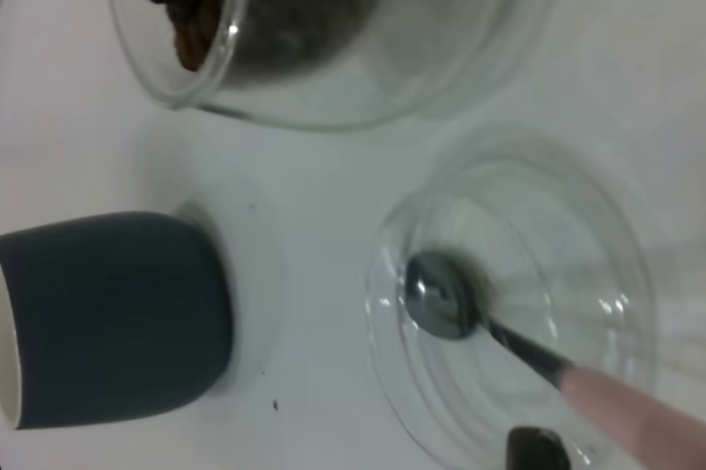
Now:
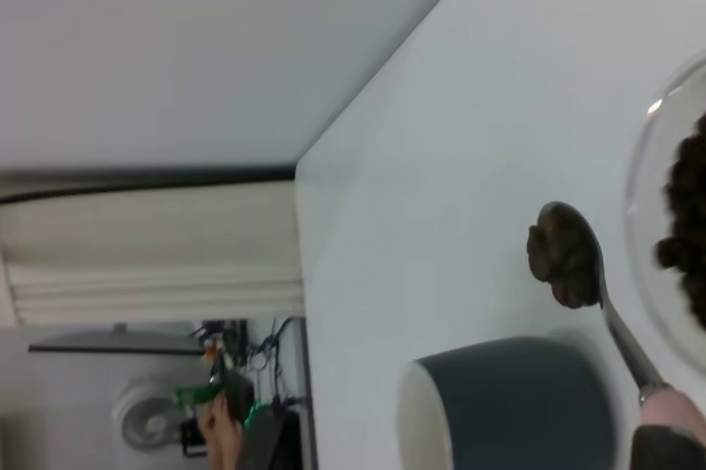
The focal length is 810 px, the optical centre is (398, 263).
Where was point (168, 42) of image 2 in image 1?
out of view
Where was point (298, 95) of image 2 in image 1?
out of view
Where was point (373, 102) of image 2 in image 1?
[1, 33]
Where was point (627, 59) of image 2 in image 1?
out of view
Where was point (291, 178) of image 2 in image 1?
out of view
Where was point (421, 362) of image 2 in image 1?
out of view
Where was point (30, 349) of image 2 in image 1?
out of view
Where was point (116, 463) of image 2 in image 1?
out of view
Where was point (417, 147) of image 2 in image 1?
[42, 65]
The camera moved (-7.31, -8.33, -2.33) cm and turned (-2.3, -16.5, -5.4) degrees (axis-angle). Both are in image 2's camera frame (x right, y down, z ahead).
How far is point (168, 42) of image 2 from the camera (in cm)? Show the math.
Match in image 1: out of view, so can't triangulate
Estimated depth: about 61.0 cm
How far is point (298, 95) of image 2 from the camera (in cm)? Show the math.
Match in image 1: out of view, so can't triangulate
Estimated depth: about 74.1 cm
